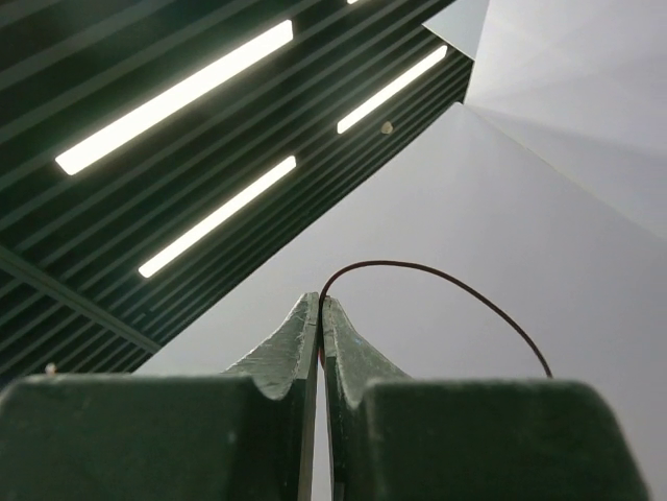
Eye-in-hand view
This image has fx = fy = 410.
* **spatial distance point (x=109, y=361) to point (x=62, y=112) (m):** 1.62
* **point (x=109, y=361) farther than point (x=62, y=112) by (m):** 1.07
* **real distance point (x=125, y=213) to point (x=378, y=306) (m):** 1.54
